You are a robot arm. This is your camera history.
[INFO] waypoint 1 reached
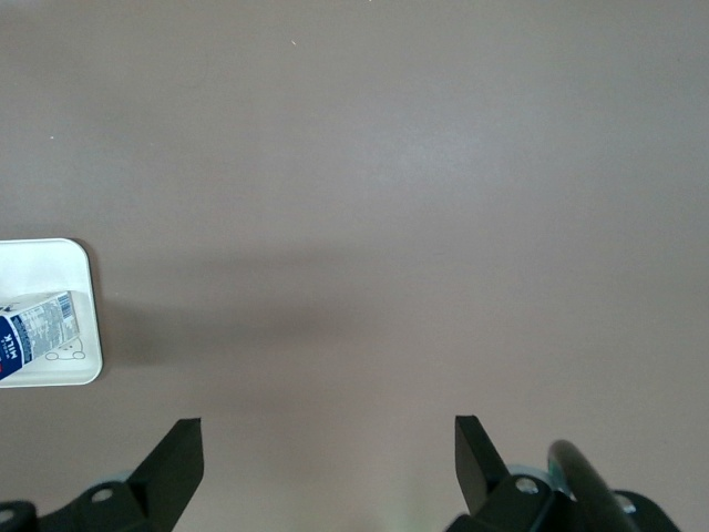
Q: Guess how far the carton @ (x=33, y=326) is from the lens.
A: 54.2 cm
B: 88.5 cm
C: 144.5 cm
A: A
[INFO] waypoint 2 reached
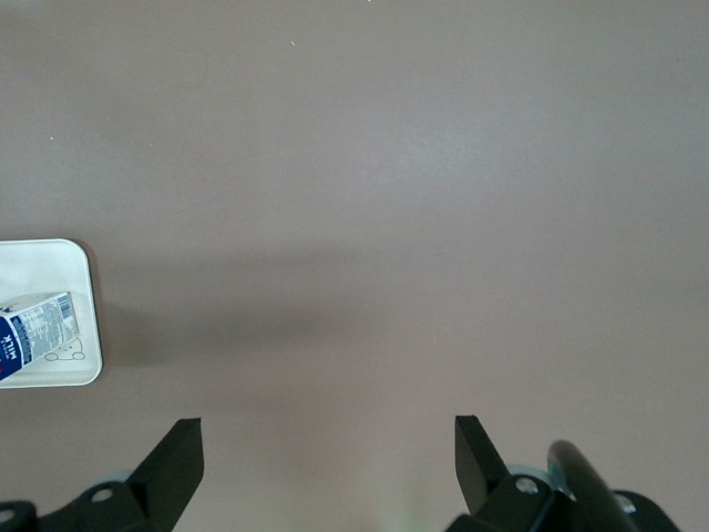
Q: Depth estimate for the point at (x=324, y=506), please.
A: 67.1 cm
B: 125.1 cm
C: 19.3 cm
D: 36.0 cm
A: A
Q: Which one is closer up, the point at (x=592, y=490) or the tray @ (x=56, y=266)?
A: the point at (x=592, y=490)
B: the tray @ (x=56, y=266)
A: A
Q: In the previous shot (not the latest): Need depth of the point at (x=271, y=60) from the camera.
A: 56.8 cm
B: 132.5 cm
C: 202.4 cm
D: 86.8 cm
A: A
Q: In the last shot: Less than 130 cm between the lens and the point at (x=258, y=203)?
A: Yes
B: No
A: A
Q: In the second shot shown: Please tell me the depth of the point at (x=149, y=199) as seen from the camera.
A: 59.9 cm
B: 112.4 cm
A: A
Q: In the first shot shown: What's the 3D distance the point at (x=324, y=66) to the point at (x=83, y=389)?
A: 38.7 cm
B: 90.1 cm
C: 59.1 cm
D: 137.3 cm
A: C
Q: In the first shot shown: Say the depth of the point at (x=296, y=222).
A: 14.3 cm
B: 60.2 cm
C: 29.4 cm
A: B
